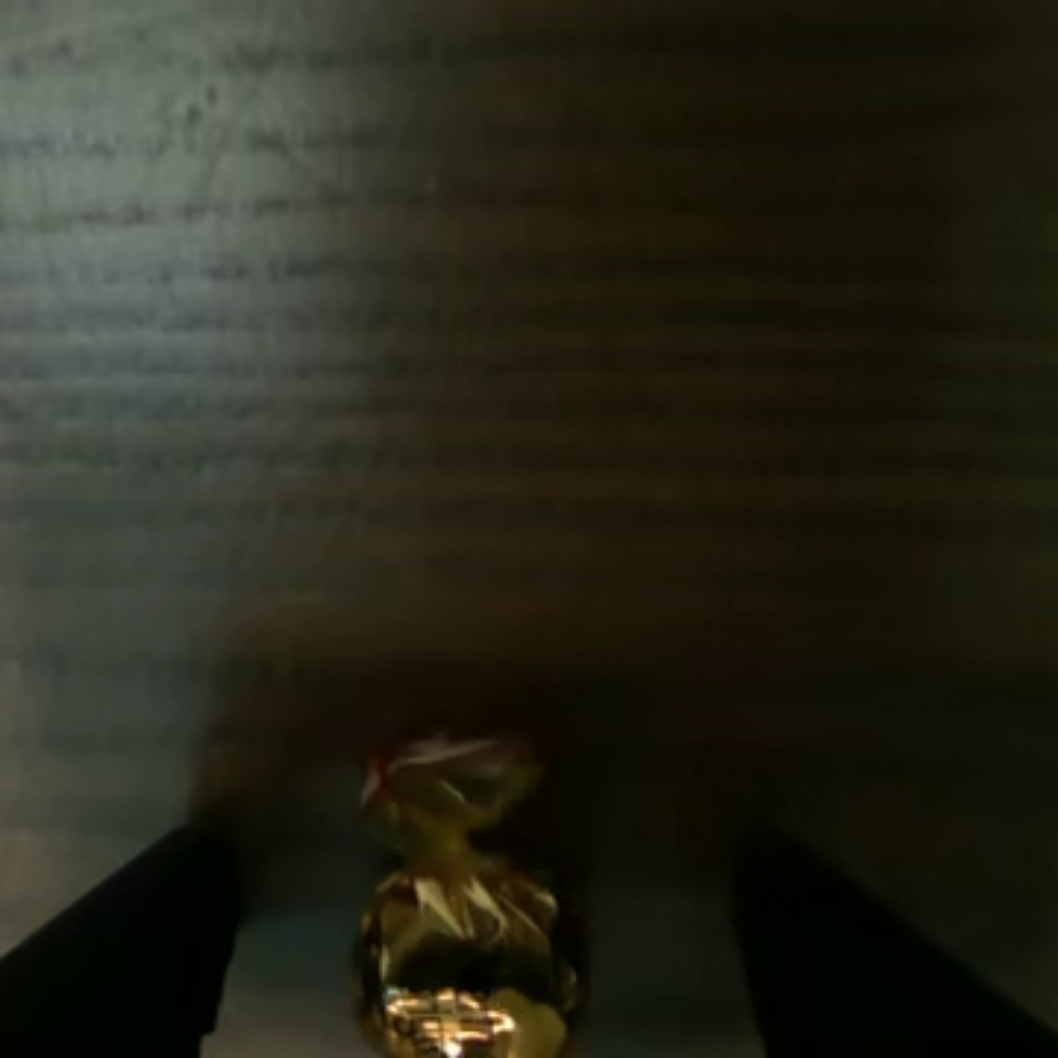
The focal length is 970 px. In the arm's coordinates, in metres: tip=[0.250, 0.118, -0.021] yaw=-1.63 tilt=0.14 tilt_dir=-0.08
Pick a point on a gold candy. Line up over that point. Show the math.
Gold candy: pixel (474, 941)
Where the gripper would land: (497, 833)
Error right in the picture: about -0.002 m
Error up in the picture: about -0.001 m
Picture right, in the arm's axes = (cos(yaw), sin(yaw)) = (cos(-1.63), sin(-1.63)) = (-0.059, -0.998)
Picture up, in the arm's axes = (-sin(yaw), cos(yaw)) = (0.998, -0.059)
Move = error right * picture right + error up * picture up = -0.002 * (-0.059, -0.998) + (-0.001) * (0.998, -0.059) = (-0.001, 0.002) m
Goal = tip + move = (0.250, 0.118) + (-0.001, 0.002) = (0.249, 0.120) m
Distance to move = sqrt((-0.001)^2 + 0.002^2) = 0.002 m
Lined up before the move (within 0.02 m)? 0.002 < 0.02, so yes
